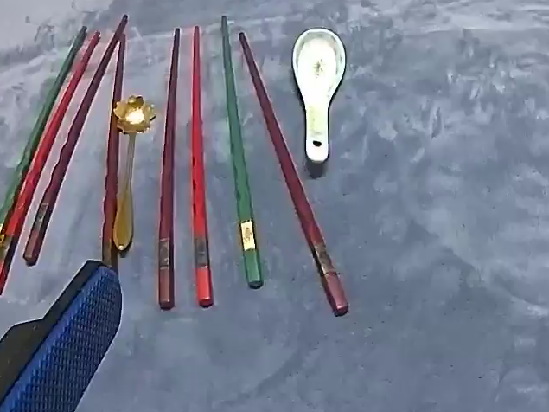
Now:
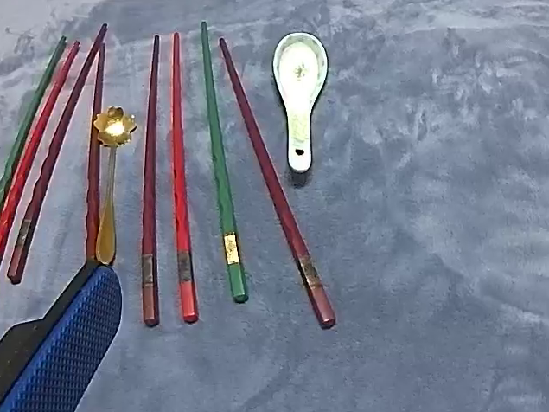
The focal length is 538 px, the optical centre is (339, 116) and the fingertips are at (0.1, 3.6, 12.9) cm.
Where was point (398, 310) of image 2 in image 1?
[410, 298]
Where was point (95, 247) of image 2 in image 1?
[112, 231]
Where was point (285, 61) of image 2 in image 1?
[304, 56]
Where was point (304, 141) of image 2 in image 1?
[321, 133]
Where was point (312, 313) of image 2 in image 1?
[325, 300]
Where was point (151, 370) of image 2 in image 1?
[164, 350]
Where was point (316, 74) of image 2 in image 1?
[334, 69]
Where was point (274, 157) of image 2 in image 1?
[291, 147]
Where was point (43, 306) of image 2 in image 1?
[54, 292]
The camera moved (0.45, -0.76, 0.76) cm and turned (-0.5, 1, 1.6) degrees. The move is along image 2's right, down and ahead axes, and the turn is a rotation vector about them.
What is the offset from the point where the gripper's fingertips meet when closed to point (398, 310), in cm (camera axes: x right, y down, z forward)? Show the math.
Same point in image 1: (410, 298)
Lens distortion: too large to triangulate
Depth ≈ 26.0 cm
Right of the camera ≈ 3.0 cm
Down from the camera ≈ 9.9 cm
Offset = (right, down, depth) − fingertips = (3.0, 9.9, 26.0) − (0.1, 3.6, 12.9) = (2.9, 6.3, 13.1) cm
Between the fingers? no
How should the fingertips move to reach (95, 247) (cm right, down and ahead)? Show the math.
Same point in image 1: (112, 231)
Lens distortion: too large to triangulate
Depth ≈ 27.6 cm
Right of the camera ≈ -13.9 cm
Down from the camera ≈ 7.5 cm
Offset = (right, down, depth) − fingertips = (-13.9, 7.5, 27.6) − (0.1, 3.6, 12.9) = (-14.0, 3.9, 14.7) cm
Between the fingers? no
